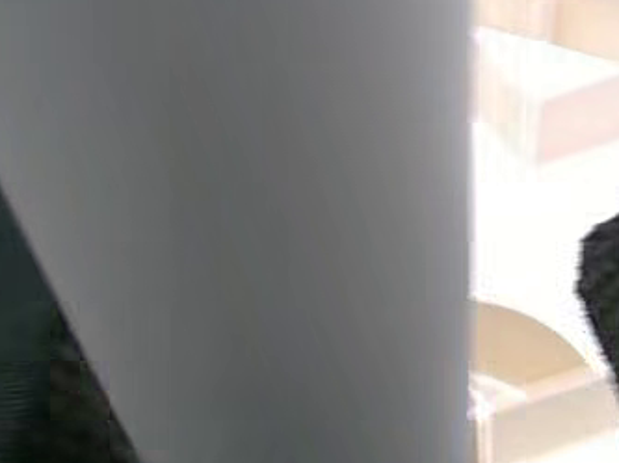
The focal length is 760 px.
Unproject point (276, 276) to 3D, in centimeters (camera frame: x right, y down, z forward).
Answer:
(-0.2, 0.3, 5.6)

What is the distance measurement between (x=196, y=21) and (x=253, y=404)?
0.096ft

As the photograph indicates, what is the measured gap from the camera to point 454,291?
65 millimetres

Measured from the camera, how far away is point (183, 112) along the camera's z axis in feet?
0.163

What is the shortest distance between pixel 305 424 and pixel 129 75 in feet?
0.100

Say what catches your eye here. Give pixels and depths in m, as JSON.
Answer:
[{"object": "leg", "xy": [231, 198], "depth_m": 0.054}]

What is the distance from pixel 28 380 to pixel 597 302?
6.6 centimetres

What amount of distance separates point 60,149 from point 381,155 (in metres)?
0.023

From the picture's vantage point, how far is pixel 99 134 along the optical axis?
52mm

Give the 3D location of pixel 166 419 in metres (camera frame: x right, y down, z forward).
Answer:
(-0.012, 0.015, 0.061)

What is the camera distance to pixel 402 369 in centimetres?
6.2

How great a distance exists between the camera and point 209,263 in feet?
0.182

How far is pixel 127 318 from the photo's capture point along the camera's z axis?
0.057 meters

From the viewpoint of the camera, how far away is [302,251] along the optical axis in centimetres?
5.6

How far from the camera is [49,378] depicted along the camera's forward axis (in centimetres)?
7.0
